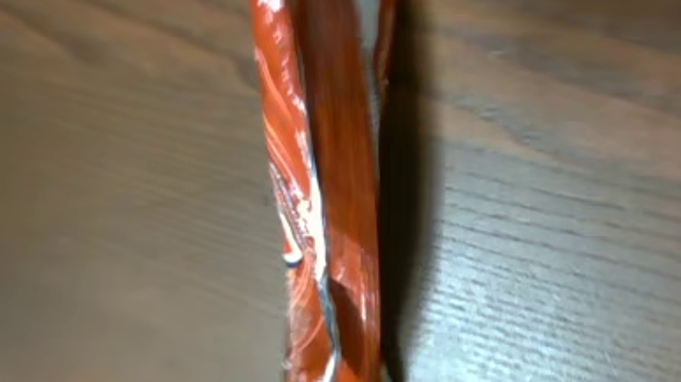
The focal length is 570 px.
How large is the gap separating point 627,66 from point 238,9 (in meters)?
0.122

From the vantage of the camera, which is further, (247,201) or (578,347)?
(247,201)

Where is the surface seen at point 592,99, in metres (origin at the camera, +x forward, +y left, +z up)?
(0.155, -0.068, 0.025)

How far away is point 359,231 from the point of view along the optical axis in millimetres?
158

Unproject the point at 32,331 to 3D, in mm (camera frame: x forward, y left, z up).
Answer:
(301, 163, -75)

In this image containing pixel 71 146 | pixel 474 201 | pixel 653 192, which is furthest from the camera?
pixel 71 146

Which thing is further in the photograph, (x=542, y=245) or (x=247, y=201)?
(x=247, y=201)

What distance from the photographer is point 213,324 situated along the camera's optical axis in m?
0.240

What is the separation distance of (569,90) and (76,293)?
0.237 meters

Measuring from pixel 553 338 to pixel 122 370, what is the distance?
205 mm

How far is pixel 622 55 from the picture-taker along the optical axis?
0.491 feet

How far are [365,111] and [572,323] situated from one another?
3.61 inches

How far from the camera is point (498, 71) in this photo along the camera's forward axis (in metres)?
0.165

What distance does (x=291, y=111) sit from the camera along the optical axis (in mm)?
146

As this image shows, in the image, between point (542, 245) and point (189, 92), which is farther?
point (189, 92)

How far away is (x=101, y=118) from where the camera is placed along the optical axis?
0.783 feet

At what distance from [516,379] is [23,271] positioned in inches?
9.62

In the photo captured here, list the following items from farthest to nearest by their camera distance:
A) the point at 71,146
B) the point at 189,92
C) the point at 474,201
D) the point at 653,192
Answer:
the point at 71,146 → the point at 189,92 → the point at 474,201 → the point at 653,192

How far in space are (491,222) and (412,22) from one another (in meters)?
0.065

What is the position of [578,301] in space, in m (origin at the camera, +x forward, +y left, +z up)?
(0.169, -0.072, -0.034)

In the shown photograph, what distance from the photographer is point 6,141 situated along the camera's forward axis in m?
0.269

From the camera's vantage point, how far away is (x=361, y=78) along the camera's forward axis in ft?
0.492

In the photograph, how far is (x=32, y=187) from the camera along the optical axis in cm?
26.9
